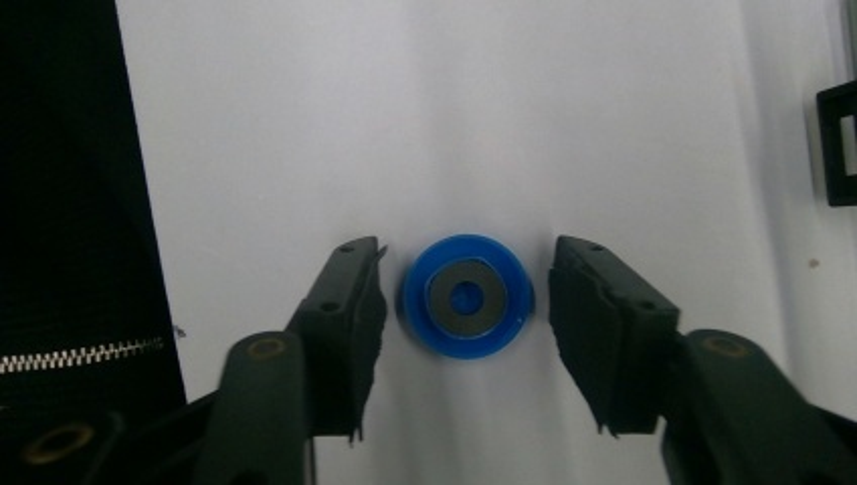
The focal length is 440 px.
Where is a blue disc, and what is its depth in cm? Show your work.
Pixel: (467, 287)
Endpoints: (423, 253), (511, 340)
Apparent size = √((511 − 423)² + (340 − 253)²) = 124 px
True size ≈ 2.9 cm
Depth = focal length × true size / apparent size = 440 × 2.9 / 124 = 10.3 cm
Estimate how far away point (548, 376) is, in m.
0.11
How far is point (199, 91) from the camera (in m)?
0.11
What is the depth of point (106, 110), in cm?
16.6
